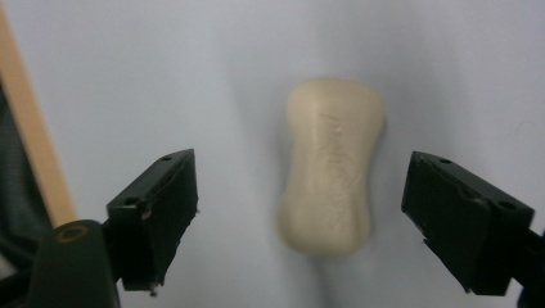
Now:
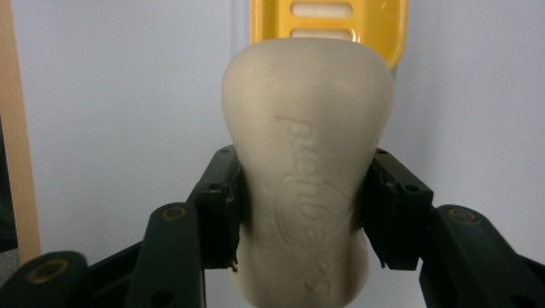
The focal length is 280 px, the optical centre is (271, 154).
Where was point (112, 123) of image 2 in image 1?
[130, 69]
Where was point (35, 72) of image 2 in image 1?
[36, 38]
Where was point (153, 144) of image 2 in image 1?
[182, 78]
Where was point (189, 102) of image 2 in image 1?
[209, 14]
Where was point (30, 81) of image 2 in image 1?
[33, 50]
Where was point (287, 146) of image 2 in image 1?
moved
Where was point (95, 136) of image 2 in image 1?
[116, 90]
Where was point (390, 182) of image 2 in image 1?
on the gripper
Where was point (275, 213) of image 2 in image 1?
moved
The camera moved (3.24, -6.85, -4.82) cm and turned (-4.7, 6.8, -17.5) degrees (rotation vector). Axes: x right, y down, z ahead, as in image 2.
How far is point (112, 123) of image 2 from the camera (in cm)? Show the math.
Same point in image 1: (130, 69)
Lens distortion: small
Corrected for the turn = (130, 69) rotated by (4.7, -6.8, 17.5) degrees = (120, -12)
Shift in y = -12 - 123 = -135 px
Pixels from centre = -12 - 154 = -166 px
Depth = (focal length * move down - pixels from centre * move ahead) / shift = (280 * (-6.85) - (-166) * (-4.82)) / (-135) = (-1918 - 800.12) / (-135) = -2718.12 / (-135) = 20.1 cm
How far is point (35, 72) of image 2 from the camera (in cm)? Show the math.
Same point in image 1: (36, 38)
Lens distortion: small
Corrected for the turn = (36, 38) rotated by (4.7, -6.8, 17.5) degrees = (18, -88)
Shift in y = -88 - 72 = -160 px
Pixels from centre = -88 - 154 = -242 px
Depth = (focal length * move down - pixels from centre * move ahead) / shift = (280 * (-6.85) - (-242) * (-4.82)) / (-160) = (-1918 - 1166.44) / (-160) = -3084.44 / (-160) = 19.3 cm
